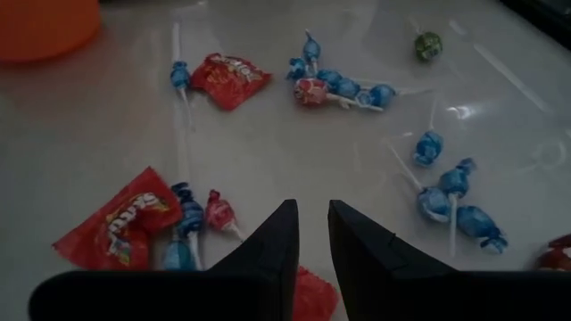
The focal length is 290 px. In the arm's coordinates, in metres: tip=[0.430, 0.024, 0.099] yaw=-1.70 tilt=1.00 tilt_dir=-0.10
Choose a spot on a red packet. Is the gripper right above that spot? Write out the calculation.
Red packet: at (105, 244)
Spot straight below the gripper: (312, 278)
Gap right in the image ~ -0.136 m
Gap up in the image ~ 0.021 m
Image right, in the arm's axes = (cos(yaw), sin(yaw)) = (cos(-1.70), sin(-1.70)) = (-0.129, -0.992)
Image up, in the arm's axes = (-sin(yaw), cos(yaw)) = (0.992, -0.129)
Move = gap right * image right + gap up * image up = -0.136 * (-0.129, -0.992) + 0.021 * (0.992, -0.129) = (0.038, 0.132) m
Goal = tip + move = (0.430, 0.024) + (0.038, 0.132) = (0.468, 0.156) m
Distance to move = sqrt(0.038**2 + 0.132**2) = 0.137 m
Lined up (within 0.02 m)? 0.137 >= 0.02, so no
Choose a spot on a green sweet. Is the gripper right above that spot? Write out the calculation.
Green sweet: at (426, 43)
Spot straight below the gripper: (312, 278)
Gap right in the image ~ 0.140 m
Gap up in the image ~ 0.248 m
Image right, in the arm's axes = (cos(yaw), sin(yaw)) = (cos(-1.70), sin(-1.70)) = (-0.129, -0.992)
Image up, in the arm's axes = (-sin(yaw), cos(yaw)) = (0.992, -0.129)
Move = gap right * image right + gap up * image up = 0.140 * (-0.129, -0.992) + 0.248 * (0.992, -0.129) = (0.228, -0.171) m
Goal = tip + move = (0.430, 0.024) + (0.228, -0.171) = (0.658, -0.147) m
Distance to move = sqrt(0.228**2 + (-0.171)**2) = 0.285 m
Lined up (within 0.02 m)? 0.285 >= 0.02, so no
